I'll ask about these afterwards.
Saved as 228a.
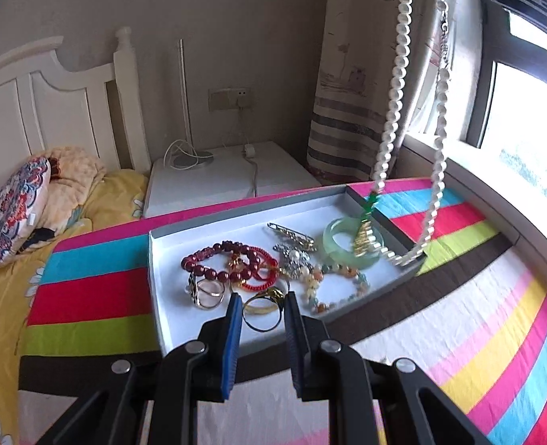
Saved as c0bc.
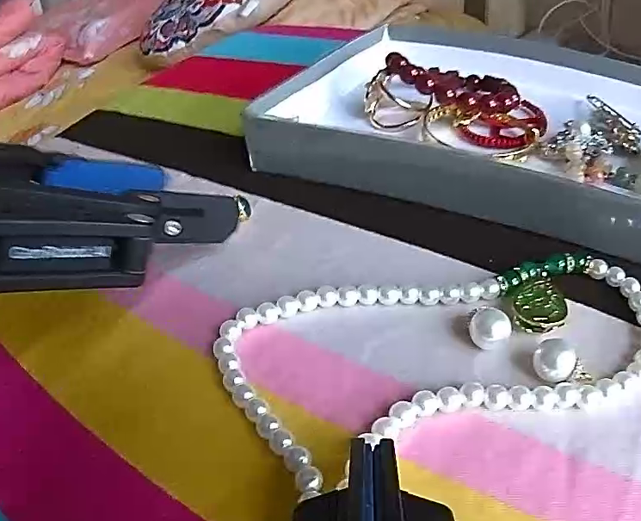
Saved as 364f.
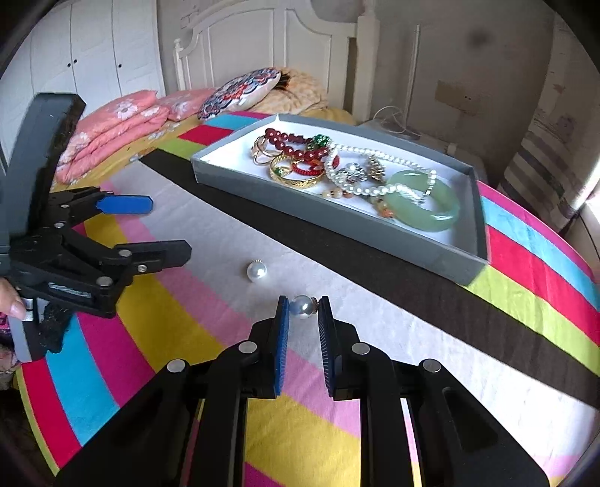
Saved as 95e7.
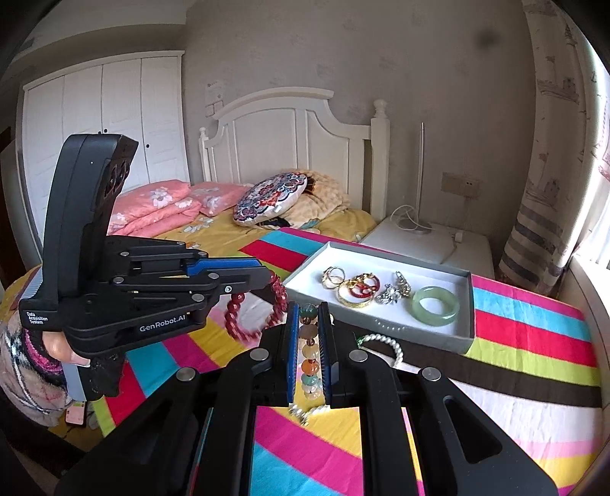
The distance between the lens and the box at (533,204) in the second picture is 0.20 m.
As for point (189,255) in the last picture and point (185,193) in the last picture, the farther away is point (185,193) in the last picture.
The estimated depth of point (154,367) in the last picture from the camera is 0.25 m.
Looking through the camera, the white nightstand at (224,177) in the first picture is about 0.75 m away.
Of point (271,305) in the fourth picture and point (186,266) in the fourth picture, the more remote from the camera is point (271,305) in the fourth picture.
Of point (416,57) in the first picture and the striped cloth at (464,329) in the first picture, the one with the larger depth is point (416,57) in the first picture.
